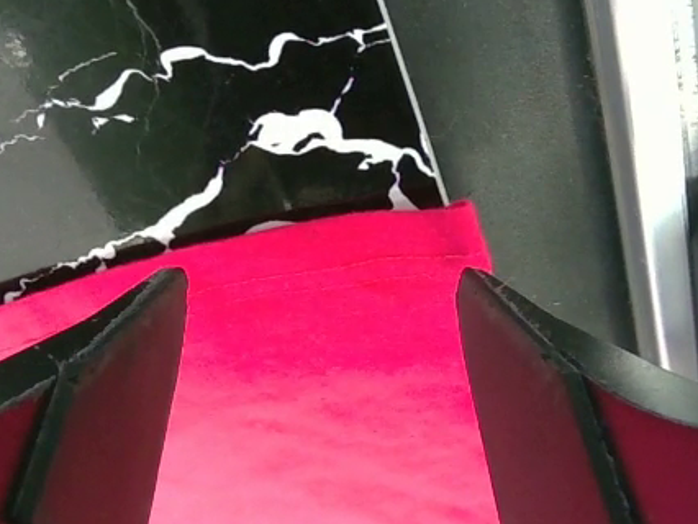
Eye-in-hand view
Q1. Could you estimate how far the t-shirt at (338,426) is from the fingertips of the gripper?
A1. It's 67 mm.

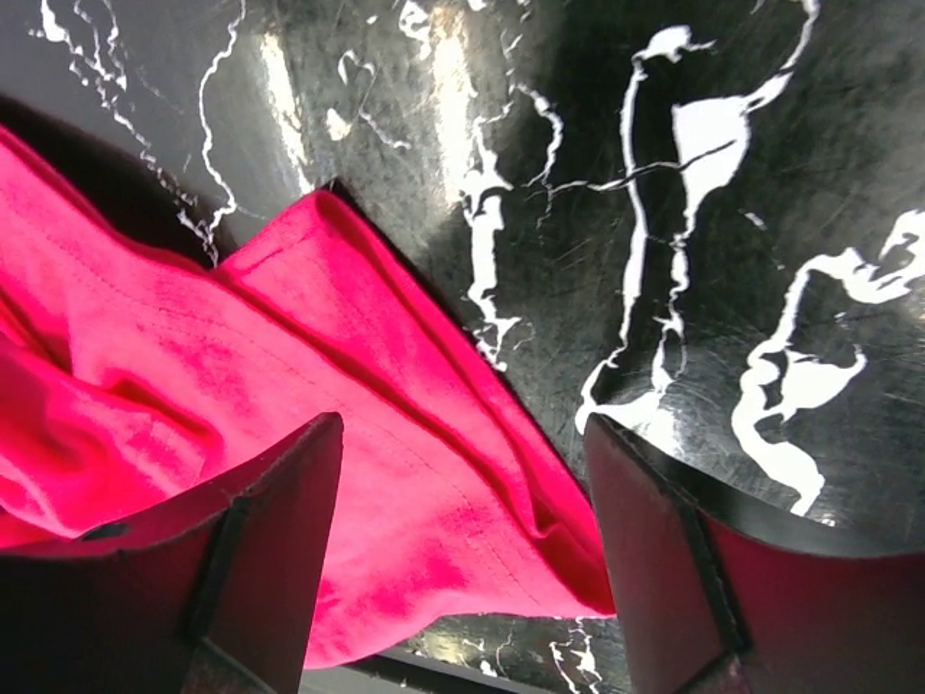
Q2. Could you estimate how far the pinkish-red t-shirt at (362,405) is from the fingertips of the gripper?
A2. It's 35 mm.

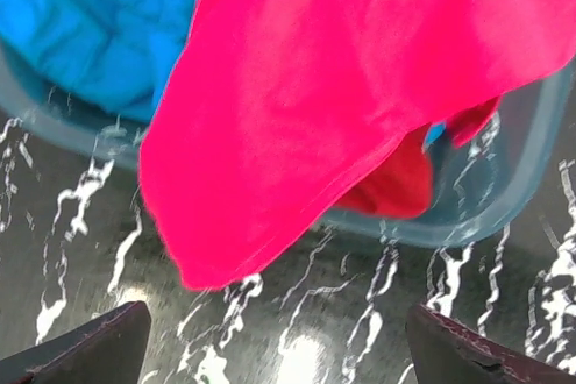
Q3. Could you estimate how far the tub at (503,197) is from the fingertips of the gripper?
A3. It's 212 mm.

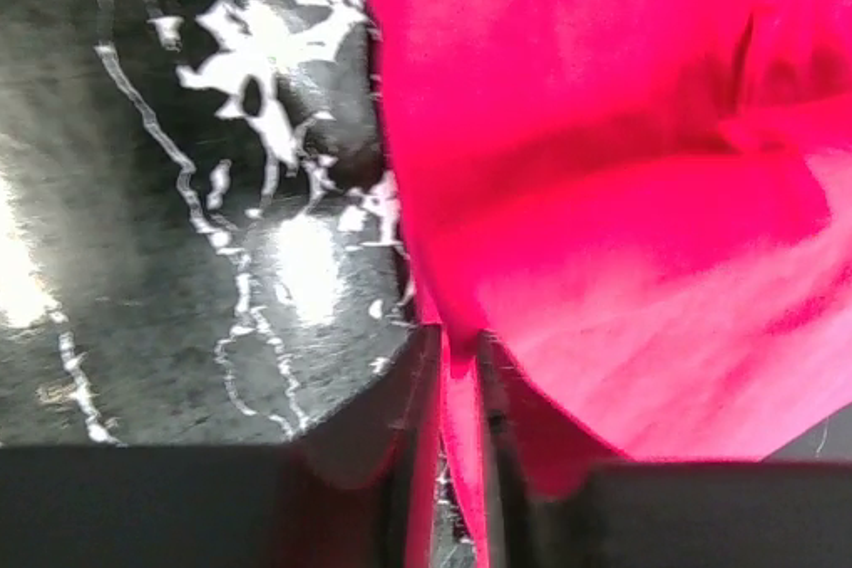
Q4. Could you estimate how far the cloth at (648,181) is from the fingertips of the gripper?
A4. It's 83 mm.

